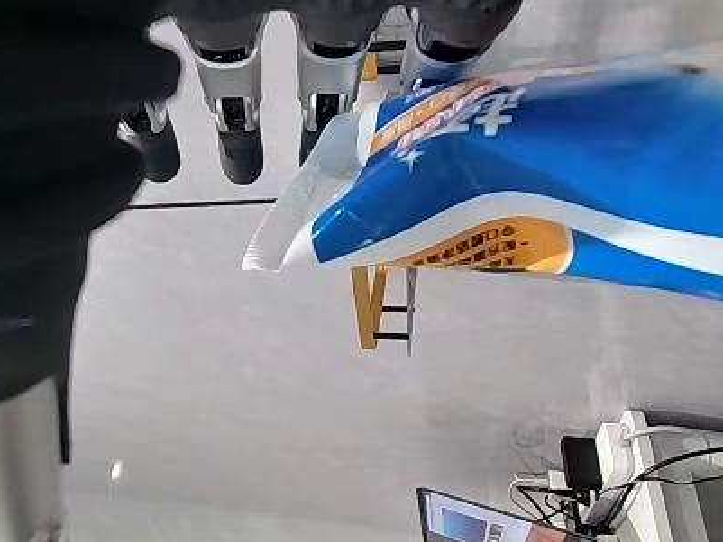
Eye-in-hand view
camera depth of the point at (x=594, y=224):
11 cm.
camera depth of the point at (x=669, y=233):
10 cm.
camera depth of the point at (x=622, y=125):
11 cm.
camera depth of the point at (x=62, y=179):
7 cm.
